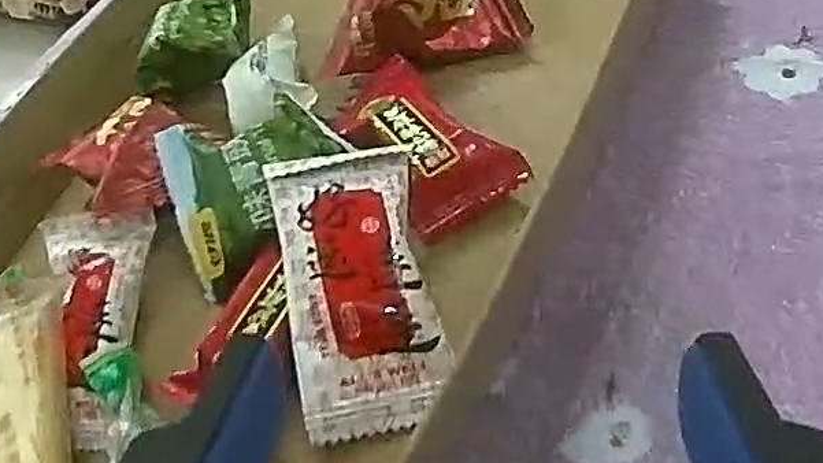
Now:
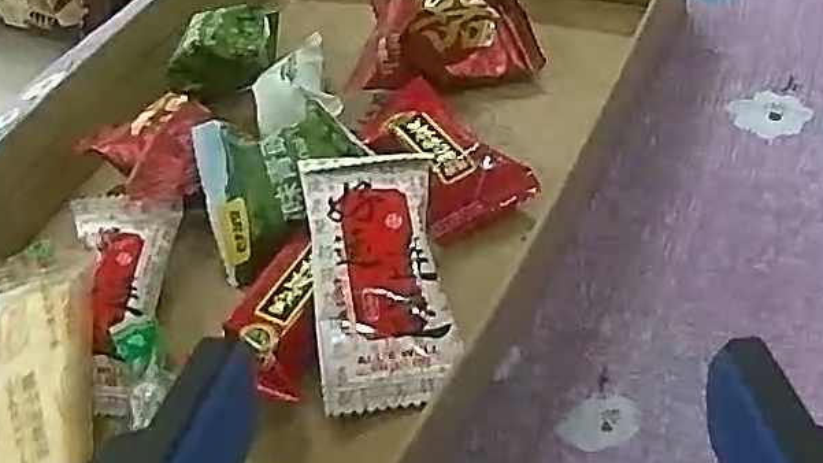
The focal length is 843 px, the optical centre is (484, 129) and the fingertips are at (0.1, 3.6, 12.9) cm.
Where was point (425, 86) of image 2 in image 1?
[404, 66]
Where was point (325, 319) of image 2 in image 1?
[302, 340]
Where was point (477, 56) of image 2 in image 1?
[458, 28]
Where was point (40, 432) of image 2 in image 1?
out of view
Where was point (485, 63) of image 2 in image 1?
[468, 35]
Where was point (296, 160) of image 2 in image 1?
[262, 165]
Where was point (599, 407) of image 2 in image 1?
[607, 420]
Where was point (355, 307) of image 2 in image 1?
[333, 324]
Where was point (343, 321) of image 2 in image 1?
[321, 341]
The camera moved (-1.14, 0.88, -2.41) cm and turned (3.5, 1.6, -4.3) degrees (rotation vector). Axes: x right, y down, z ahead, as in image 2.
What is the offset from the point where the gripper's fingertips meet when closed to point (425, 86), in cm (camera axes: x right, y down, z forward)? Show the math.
Same point in image 1: (404, 66)
Lens distortion: small
Corrected for the turn = (404, 66) rotated by (-3.5, -1.6, 4.3) degrees = (383, 111)
Disparity in x = 383 - 425 = -42 px
Pixels from centre = 383 - 484 = -101 px
Depth = (focal length * move right - pixels from centre * move ahead) / disparity = (843 * (-1.14) - (-101) * (-2.41)) / (-42) = (-961.02 - 243.41) / (-42) = -1204.43 / (-42) = 28.7 cm
Right of the camera = (x - centre x) * depth / focal length = (425 - 484) * 28.7 / 843 = -2.0 cm
Down from the camera = (y - centre y) * depth / focal length = (86 - 129) * 28.7 / 843 = -1.5 cm
Offset = (right, down, depth) - fingertips = (-2.0, -1.5, 28.7) - (0.1, 3.6, 12.9) = (-2.1, -5.1, 15.8) cm
If I closed now, would that point be between the fingertips? no
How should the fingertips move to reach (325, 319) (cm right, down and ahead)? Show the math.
Same point in image 1: (302, 340)
Lens distortion: small
Corrected for the turn = (302, 340) rotated by (-3.5, -1.6, 4.3) degrees = (256, 382)
Disparity in x = 256 - 325 = -69 px
Pixels from centre = 256 - 484 = -228 px
Depth = (focal length * move right - pixels from centre * move ahead) / disparity = (843 * (-1.14) - (-228) * (-2.41)) / (-69) = (-961.02 - 549.48) / (-69) = -1510.5 / (-69) = 21.9 cm
Right of the camera ≈ -4.3 cm
Down from the camera ≈ 5.1 cm
Offset = (right, down, depth) - fingertips = (-4.3, 5.1, 21.9) - (0.1, 3.6, 12.9) = (-4.4, 1.5, 9.0) cm
If I closed now, would that point be between the fingertips? no
